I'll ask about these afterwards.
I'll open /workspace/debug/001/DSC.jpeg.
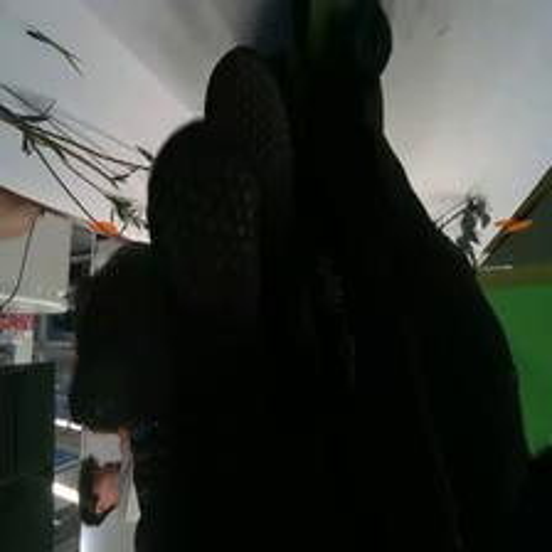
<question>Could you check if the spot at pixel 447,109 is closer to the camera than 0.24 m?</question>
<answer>yes</answer>
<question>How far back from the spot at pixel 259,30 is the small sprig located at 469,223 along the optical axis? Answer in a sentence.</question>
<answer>My estimate is 0.102 m.</answer>
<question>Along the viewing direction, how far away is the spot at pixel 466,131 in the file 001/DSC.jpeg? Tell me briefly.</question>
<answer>About 0.134 m.</answer>
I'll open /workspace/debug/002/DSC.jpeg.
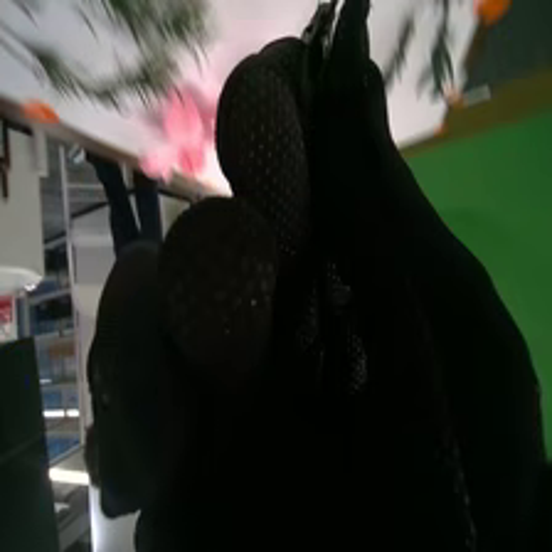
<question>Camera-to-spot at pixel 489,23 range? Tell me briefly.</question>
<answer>About 0.208 m.</answer>
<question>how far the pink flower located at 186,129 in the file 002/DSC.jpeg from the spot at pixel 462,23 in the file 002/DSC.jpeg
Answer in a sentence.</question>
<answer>My estimate is 0.216 m.</answer>
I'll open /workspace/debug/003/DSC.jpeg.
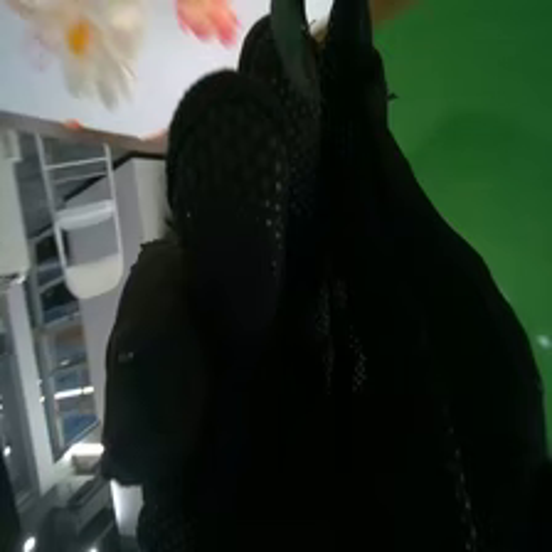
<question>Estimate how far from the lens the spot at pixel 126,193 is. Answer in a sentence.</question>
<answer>The camera is 2.550 m from the spot at pixel 126,193.</answer>
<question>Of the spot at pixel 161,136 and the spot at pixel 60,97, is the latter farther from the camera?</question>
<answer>no</answer>
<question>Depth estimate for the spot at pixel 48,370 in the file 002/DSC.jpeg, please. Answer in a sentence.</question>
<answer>I'd estimate 3.811 m.</answer>
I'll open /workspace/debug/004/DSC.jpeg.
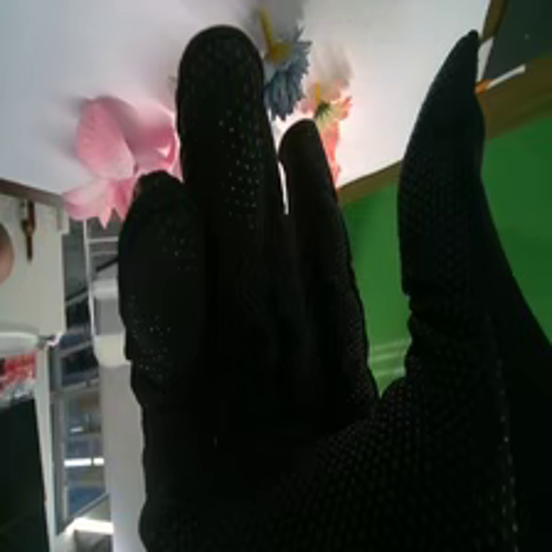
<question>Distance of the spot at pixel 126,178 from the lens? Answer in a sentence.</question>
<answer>The camera is 0.182 m from the spot at pixel 126,178.</answer>
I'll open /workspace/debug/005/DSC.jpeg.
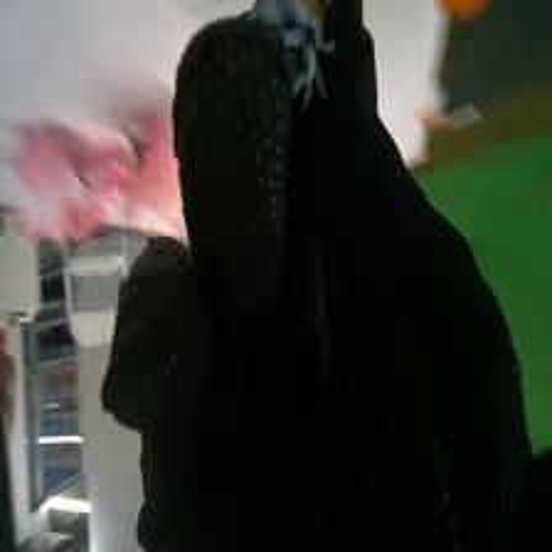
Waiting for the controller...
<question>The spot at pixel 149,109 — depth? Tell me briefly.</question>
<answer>Looks like 0.157 m.</answer>
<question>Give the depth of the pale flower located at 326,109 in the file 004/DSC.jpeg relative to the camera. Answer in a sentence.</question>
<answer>It's roughly 0.191 m from the lens.</answer>
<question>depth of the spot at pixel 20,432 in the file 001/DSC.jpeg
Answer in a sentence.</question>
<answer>It's about 0.702 m away.</answer>
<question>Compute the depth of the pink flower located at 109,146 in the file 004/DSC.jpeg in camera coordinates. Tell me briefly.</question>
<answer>Looks like 0.164 m.</answer>
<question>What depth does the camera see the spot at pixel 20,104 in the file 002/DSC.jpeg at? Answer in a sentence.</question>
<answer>Its depth is about 0.194 m.</answer>
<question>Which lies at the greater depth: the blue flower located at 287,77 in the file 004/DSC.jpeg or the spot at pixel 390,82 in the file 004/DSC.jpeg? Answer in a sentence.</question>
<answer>The spot at pixel 390,82 in the file 004/DSC.jpeg is farther.</answer>
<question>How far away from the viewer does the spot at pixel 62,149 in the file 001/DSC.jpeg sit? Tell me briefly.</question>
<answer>Maybe 0.154 m.</answer>
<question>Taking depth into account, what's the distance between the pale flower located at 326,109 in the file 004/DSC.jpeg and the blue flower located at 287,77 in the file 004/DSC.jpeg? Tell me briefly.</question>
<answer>Straight line: 0.066 m.</answer>
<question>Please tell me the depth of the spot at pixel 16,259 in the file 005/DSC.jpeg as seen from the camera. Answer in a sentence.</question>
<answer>It's 1.658 m away.</answer>
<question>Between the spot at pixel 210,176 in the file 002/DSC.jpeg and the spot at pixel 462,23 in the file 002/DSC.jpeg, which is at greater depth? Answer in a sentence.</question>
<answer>My answer is the spot at pixel 210,176 in the file 002/DSC.jpeg.</answer>
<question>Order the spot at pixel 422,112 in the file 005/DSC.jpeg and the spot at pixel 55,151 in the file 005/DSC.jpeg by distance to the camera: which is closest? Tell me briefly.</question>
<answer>Closer: the spot at pixel 55,151 in the file 005/DSC.jpeg</answer>
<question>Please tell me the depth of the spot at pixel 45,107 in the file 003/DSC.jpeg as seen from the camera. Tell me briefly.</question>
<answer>Estimated at 0.233 m.</answer>
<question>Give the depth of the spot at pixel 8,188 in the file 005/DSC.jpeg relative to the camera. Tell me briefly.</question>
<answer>About 0.195 m from the camera.</answer>
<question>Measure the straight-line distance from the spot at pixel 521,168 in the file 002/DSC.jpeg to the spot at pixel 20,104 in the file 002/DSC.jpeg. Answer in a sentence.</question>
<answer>They're about 0.611 m apart.</answer>
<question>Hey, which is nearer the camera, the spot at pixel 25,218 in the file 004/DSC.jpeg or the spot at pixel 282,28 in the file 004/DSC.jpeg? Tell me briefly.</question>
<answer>The spot at pixel 282,28 in the file 004/DSC.jpeg, I think.</answer>
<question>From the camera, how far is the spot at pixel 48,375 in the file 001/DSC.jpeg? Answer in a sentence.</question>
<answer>The depth is 0.771 m.</answer>
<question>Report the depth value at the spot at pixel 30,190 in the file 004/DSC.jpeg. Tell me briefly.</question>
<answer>Close to 0.206 m.</answer>
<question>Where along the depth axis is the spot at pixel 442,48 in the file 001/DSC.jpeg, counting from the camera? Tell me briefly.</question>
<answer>0.101 m from the camera.</answer>
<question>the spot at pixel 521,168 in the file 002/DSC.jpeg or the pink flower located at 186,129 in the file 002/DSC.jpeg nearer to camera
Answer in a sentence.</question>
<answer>The pink flower located at 186,129 in the file 002/DSC.jpeg is nearer.</answer>
